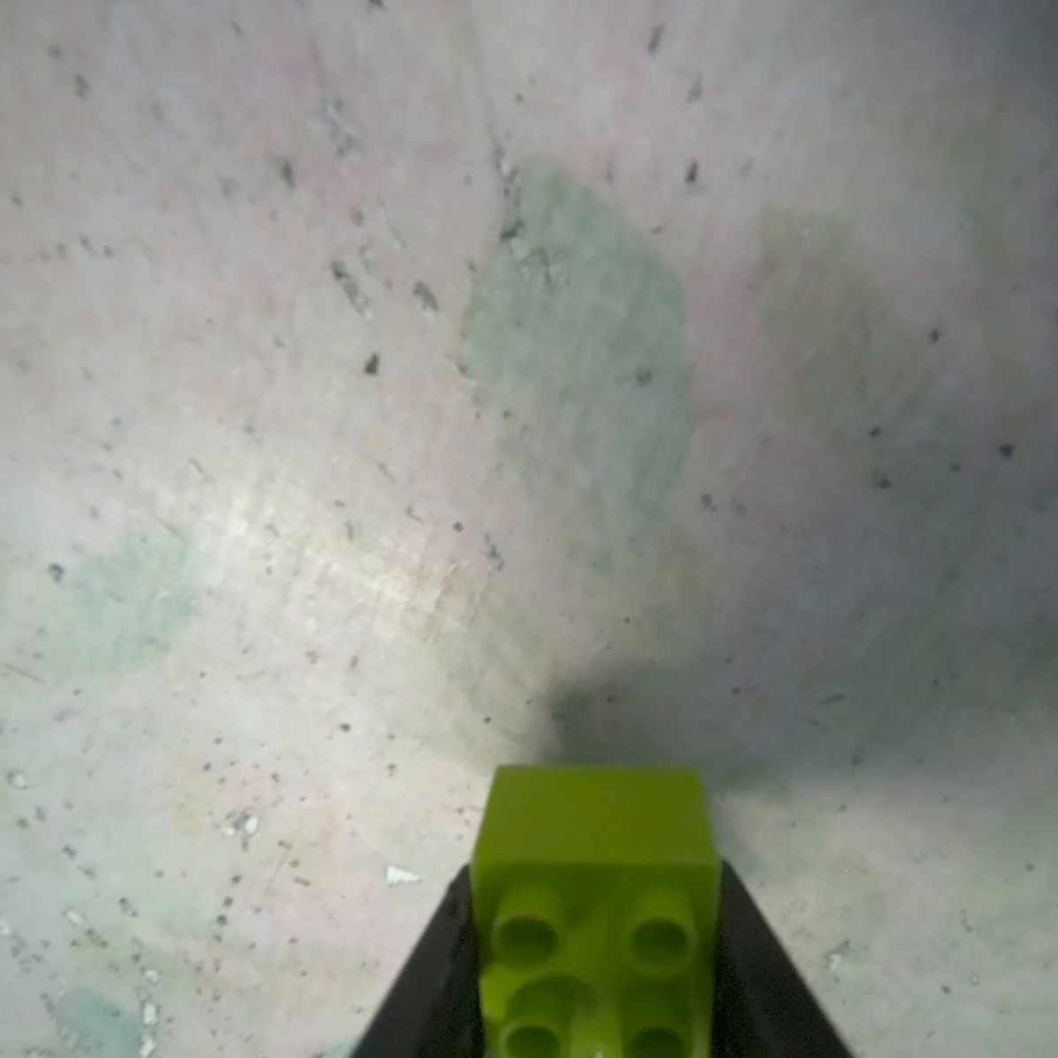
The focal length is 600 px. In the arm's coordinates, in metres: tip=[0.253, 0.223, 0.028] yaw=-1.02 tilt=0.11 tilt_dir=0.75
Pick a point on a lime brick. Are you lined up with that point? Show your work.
Lime brick: pixel (597, 906)
Where the gripper would land: (585, 886)
Gap right in the image ≈ 0.002 m
Gap up in the image ≈ 0.011 m, after correcting for the viewing angle (in raw pixels, the point is below the landing spot)
Image right, in the arm's axes = (cos(yaw), sin(yaw)) = (cos(-1.02), sin(-1.02)) = (0.523, -0.852)
Image up, in the arm's axes = (-sin(yaw), cos(yaw)) = (0.852, 0.523)
Move = gap right × image right + gap up × image up = 0.002 × (0.523, -0.852) + 0.011 × (0.852, 0.523) = (0.010, 0.004) m
Goal = tip + move = (0.253, 0.223) + (0.010, 0.004) = (0.263, 0.227) m
Length of the move = √(0.010² + 0.004²) = 0.011 m
Lined up (within 0.02 m)? 0.011 < 0.02, so yes
